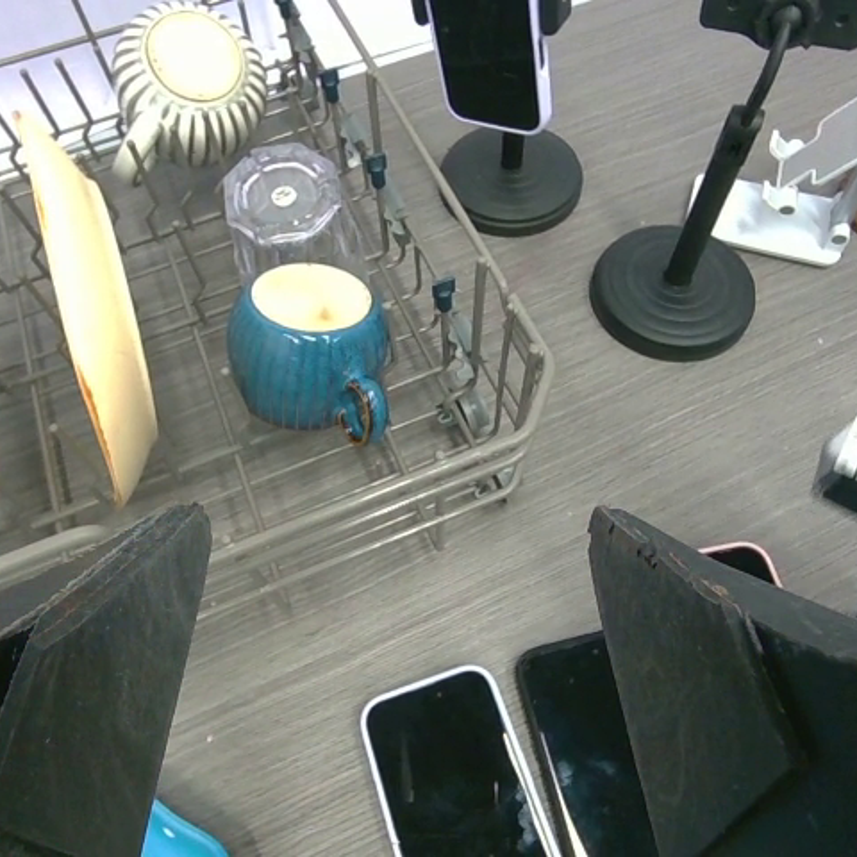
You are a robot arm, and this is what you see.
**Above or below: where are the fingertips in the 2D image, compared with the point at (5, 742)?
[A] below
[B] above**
B

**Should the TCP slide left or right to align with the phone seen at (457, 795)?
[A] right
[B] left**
A

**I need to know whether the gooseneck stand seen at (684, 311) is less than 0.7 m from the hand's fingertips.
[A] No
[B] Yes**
B

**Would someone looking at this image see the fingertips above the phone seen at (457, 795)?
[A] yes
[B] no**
A

